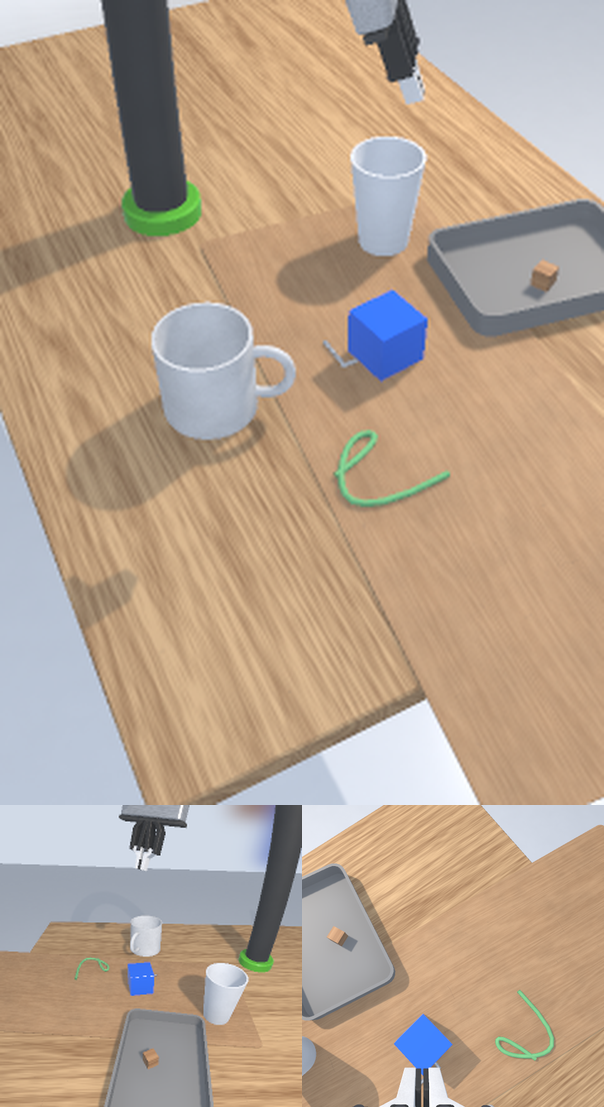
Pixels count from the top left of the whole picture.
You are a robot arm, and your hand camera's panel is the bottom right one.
Relative to where the gripper currently aims, the block near (337, 936) lies 12cm left and 4cm up.
Relative to where the gripper currently aims, the tray near (308, 949) lies 17cm left and 2cm up.
For the fingertips to be even with the block near (337, 936), the arm must advance 28cm.
